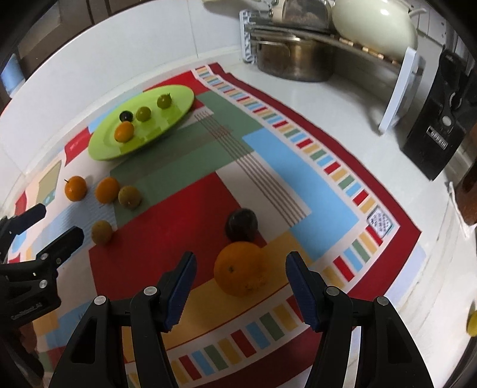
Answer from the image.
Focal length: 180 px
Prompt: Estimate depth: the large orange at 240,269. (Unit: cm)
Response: Roughly 11.6 cm.

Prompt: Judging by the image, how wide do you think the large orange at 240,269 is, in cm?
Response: 3.9 cm wide.

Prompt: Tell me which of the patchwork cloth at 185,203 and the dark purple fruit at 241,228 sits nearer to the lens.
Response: The dark purple fruit is closest.

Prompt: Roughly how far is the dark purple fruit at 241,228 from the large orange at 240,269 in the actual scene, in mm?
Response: ~35 mm

